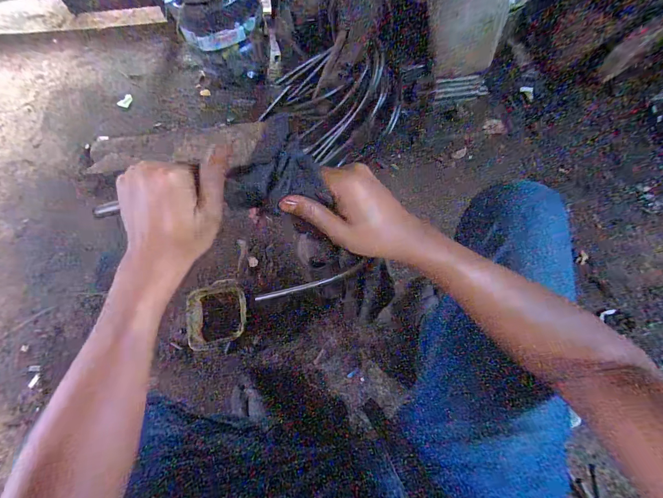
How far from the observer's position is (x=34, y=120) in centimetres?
114.7

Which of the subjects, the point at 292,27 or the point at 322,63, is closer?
the point at 322,63

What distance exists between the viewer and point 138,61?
4.140 feet

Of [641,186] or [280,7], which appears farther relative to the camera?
[280,7]

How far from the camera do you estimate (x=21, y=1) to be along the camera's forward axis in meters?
1.425

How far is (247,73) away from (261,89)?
6.5 centimetres

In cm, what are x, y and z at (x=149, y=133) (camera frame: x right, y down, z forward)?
(-61.2, -38.6, 109.4)

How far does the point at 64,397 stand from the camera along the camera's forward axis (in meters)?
0.248

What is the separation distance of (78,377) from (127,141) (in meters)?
1.037

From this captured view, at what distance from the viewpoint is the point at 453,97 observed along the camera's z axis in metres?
0.588

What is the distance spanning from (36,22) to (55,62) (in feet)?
1.061

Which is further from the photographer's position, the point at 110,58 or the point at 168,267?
the point at 110,58

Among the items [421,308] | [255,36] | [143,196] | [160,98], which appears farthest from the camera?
[160,98]

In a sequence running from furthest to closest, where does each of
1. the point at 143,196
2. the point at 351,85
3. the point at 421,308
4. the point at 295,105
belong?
1. the point at 295,105
2. the point at 351,85
3. the point at 421,308
4. the point at 143,196

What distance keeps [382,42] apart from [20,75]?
1.411 m

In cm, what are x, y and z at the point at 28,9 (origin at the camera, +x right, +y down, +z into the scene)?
(-130.7, -103.2, 140.6)

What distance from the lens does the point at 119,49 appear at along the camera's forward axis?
1297 mm

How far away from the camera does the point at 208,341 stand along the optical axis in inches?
31.20

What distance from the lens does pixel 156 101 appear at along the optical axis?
1.154m

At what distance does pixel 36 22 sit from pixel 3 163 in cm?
74.3

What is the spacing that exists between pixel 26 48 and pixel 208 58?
93.6 cm

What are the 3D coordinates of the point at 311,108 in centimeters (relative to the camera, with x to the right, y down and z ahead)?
(-4.8, -34.3, 79.6)

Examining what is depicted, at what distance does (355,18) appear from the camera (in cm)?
66.2
